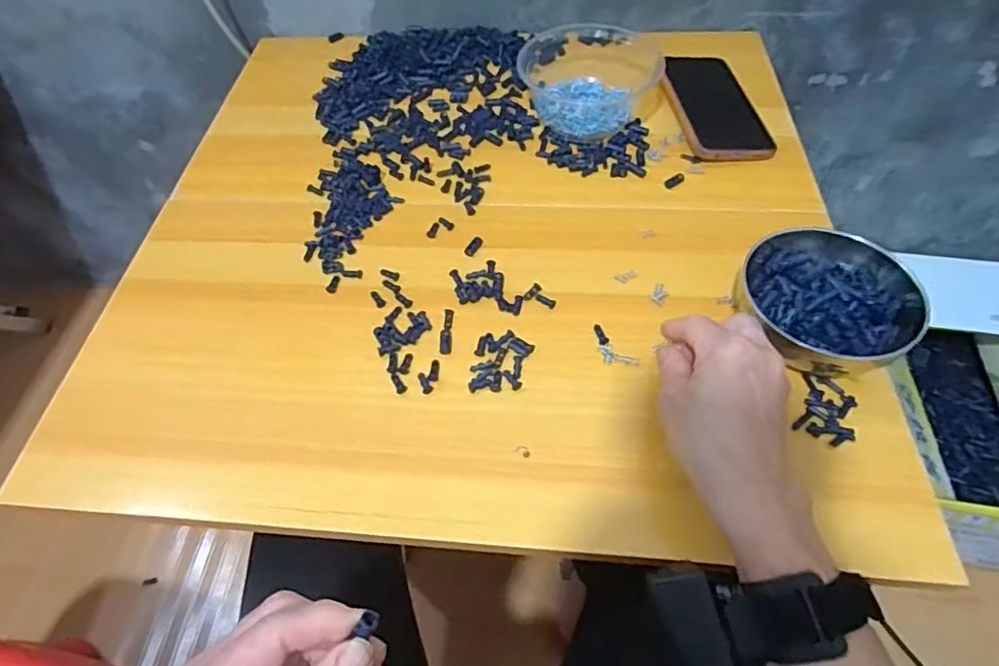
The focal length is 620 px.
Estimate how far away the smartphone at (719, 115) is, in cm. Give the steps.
Edges: (684, 56), (741, 160)
Real size parallel to the image plane ~ 11.6 cm
Size in the image = sqrt((741 - 684)**2 + (160 - 56)**2) = 119 px
Depth = focal length * real size / size in the image = 620 * 11.6 / 119 = 60.4 cm
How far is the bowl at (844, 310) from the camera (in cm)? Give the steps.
Edges: (734, 300), (928, 300)
Real size parallel to the image plane ~ 13.6 cm
Size in the image = 928 - 734 = 194 px
Depth = focal length * real size / size in the image = 620 * 13.6 / 194 = 43.5 cm
